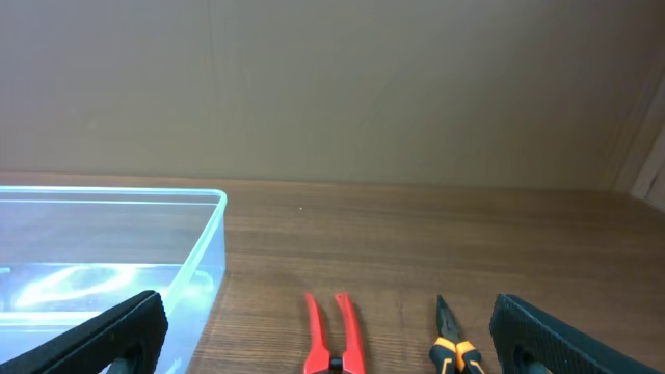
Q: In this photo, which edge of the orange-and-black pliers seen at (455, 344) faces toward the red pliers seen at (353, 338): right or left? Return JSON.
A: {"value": "left"}
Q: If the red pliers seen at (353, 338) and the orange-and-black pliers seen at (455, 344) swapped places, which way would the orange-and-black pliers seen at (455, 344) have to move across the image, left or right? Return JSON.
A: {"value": "left"}
